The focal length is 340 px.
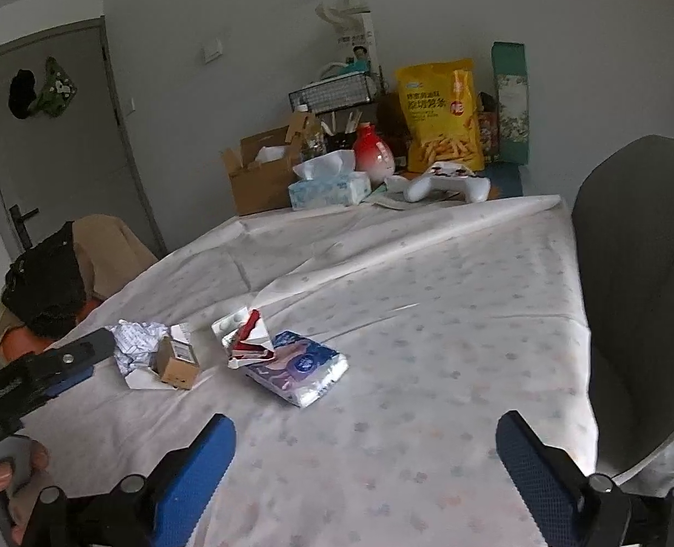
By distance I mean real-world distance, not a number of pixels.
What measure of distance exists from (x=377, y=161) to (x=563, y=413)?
644 millimetres

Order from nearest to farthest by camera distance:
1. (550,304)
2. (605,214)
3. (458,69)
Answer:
(550,304), (605,214), (458,69)

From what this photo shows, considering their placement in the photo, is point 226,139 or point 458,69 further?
point 226,139

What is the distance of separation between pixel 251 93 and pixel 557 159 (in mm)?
1070

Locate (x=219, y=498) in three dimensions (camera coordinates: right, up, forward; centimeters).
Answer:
(-8.0, -14.1, 17.1)

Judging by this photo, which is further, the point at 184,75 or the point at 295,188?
the point at 184,75

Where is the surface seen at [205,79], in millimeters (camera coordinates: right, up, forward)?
(-566, 841, 1182)

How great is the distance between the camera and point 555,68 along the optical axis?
2.161ft

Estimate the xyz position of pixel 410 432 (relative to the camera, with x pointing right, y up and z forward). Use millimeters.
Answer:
(46, -100, 192)

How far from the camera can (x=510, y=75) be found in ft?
2.271

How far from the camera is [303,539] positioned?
0.462 feet

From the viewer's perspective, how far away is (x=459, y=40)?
756mm

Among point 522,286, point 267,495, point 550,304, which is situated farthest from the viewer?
point 522,286

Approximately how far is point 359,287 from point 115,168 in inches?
72.45

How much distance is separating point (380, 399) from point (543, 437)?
0.378 feet

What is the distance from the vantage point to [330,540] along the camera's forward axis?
0.452ft

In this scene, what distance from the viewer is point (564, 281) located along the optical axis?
300 mm

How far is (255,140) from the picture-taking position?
753 millimetres

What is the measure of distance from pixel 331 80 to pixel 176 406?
0.915 m

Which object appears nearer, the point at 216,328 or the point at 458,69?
the point at 216,328

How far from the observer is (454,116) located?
69.6 centimetres

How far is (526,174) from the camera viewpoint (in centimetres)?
69.9

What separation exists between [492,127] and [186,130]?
1281 mm
